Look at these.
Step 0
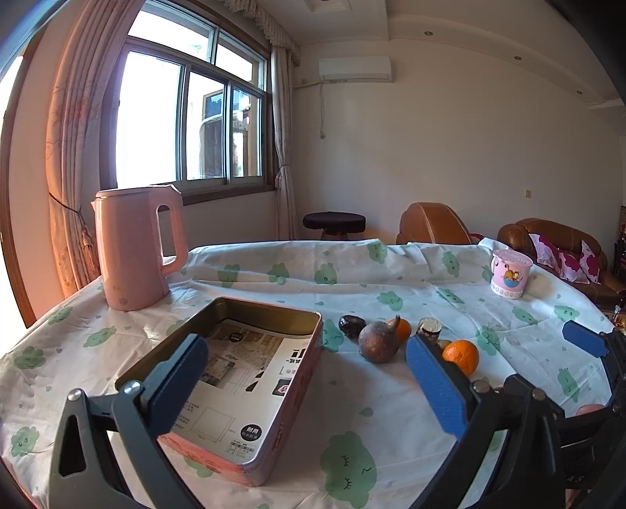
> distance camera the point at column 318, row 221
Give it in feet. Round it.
approx. 7 ft
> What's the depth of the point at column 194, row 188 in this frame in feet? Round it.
approx. 5 ft
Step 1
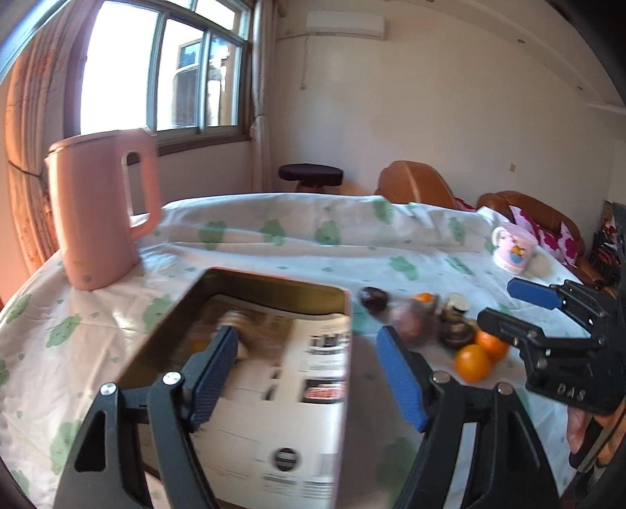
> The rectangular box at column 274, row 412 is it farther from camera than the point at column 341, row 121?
no
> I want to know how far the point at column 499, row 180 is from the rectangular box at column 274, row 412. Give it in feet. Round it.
approx. 10 ft
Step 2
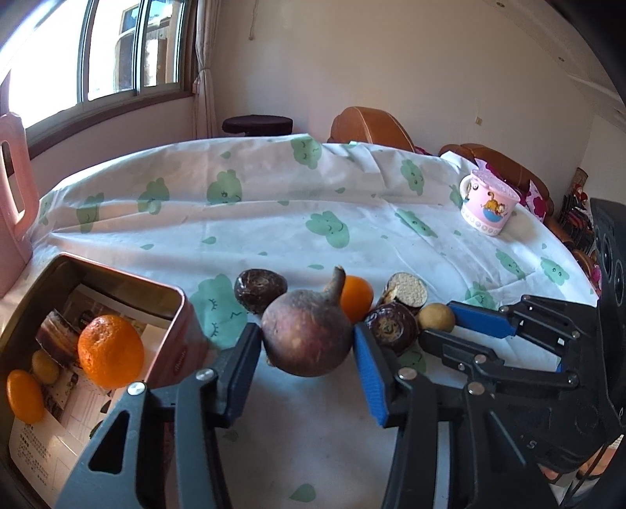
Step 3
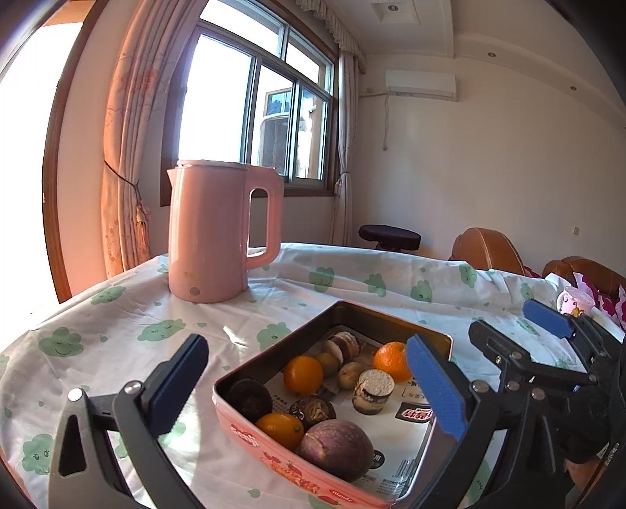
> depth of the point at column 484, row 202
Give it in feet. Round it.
approx. 6 ft
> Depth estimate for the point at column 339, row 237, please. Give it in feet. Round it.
approx. 8 ft
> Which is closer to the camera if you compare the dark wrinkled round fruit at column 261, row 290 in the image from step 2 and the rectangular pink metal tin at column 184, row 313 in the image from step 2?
the rectangular pink metal tin
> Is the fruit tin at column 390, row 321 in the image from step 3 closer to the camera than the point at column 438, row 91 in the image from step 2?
yes
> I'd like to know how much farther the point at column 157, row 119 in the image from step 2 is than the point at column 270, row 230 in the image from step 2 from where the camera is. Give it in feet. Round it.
approx. 3 ft
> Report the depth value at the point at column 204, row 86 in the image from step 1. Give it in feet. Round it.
approx. 4 ft
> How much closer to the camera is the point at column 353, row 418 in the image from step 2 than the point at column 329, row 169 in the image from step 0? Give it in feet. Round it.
8 ft
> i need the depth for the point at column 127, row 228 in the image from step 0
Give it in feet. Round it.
approx. 1 ft
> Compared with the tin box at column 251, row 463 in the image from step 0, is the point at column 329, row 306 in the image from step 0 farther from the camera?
yes
